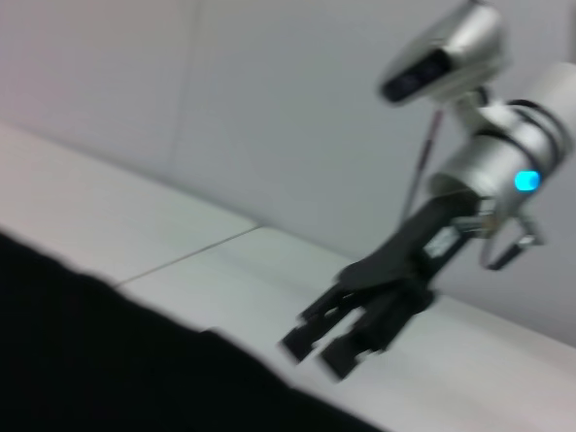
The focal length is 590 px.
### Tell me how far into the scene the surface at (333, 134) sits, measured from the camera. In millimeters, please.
848 millimeters

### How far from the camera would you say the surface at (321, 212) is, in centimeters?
87.8 centimeters

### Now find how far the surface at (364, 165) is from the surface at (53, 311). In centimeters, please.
48.7 centimeters

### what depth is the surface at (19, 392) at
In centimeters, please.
39.3 centimeters

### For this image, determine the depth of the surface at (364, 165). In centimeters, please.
84.2 centimeters

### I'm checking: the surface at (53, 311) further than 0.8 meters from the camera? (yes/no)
no

